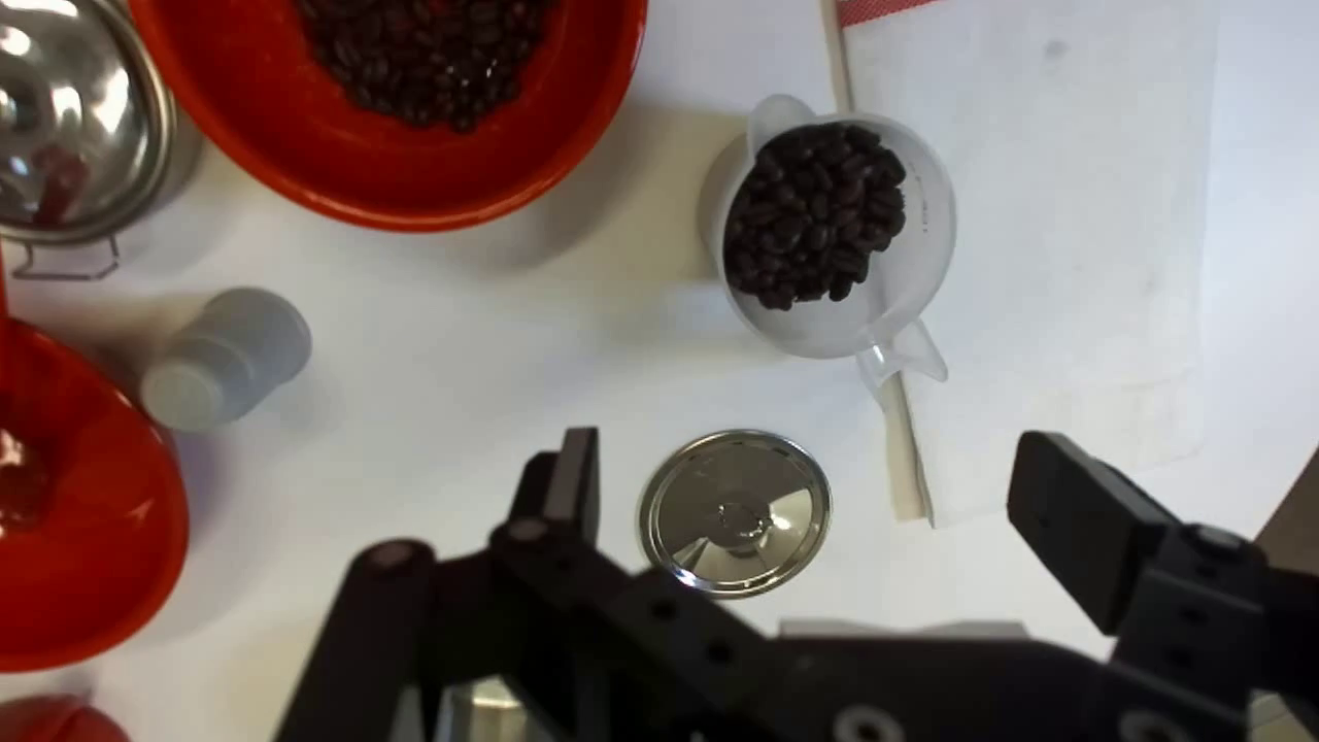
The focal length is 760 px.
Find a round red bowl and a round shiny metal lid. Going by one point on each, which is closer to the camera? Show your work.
Round red bowl: pixel (94, 563), depth ≈ 34.0 cm
Round shiny metal lid: pixel (735, 503), depth ≈ 37.6 cm
Comparison: 34.0 < 37.6
Closer to the camera: round red bowl
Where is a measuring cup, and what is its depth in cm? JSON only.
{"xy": [868, 326], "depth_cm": 34.2}
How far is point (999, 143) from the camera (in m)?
0.326
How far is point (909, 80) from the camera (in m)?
0.313
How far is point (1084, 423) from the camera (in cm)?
38.1
